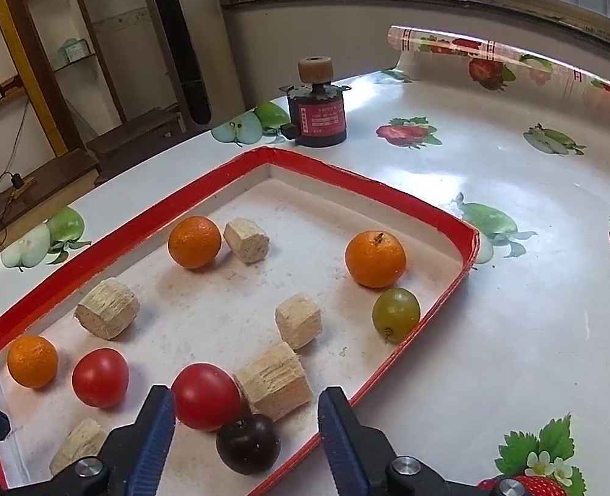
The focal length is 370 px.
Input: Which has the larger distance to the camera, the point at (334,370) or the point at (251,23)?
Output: the point at (251,23)
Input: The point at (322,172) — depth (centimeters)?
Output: 29 cm
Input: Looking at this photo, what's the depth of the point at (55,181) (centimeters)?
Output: 147 cm
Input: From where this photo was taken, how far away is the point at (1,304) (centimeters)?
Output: 24 cm
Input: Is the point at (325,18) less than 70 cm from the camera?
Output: nope
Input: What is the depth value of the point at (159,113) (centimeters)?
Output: 153 cm
